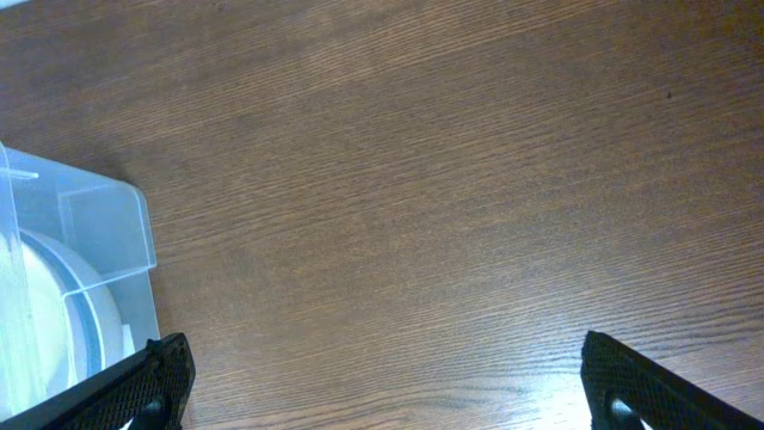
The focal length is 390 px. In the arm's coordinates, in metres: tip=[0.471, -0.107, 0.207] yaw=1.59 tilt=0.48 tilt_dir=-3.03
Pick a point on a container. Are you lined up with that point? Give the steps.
Container: pixel (78, 257)
Where the gripper would land: (392, 270)
Offset right in the image: about -0.244 m
Offset up in the image: about 0.010 m
Image right, in the arm's axes = (cos(yaw), sin(yaw)) = (cos(1.59), sin(1.59)) = (-0.019, 1.000)
Image up, in the arm's axes = (-sin(yaw), cos(yaw)) = (-1.000, -0.019)
Move = offset right * image right + offset up * image up = -0.244 * (-0.019, 1.000) + 0.010 * (-1.000, -0.019) = (-0.005, -0.244) m
New position = tip + move = (0.471, -0.107) + (-0.005, -0.244) = (0.466, -0.351) m
Length of the move = sqrt((-0.005)^2 + (-0.244)^2) = 0.244 m
Lined up (within 0.02 m)? 0.244 >= 0.02, so no
